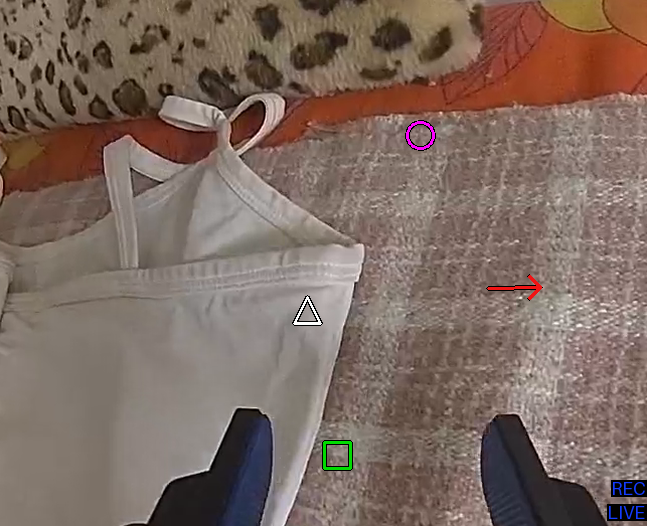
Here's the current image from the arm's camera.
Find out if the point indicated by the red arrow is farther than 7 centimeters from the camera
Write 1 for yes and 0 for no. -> 1
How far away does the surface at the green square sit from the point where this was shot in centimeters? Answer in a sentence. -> That's 16.4 centimeters.
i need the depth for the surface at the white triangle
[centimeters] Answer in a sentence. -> It's about 18.8 centimeters away.
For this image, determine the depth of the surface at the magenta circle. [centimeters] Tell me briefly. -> 21.3 centimeters, roughly.
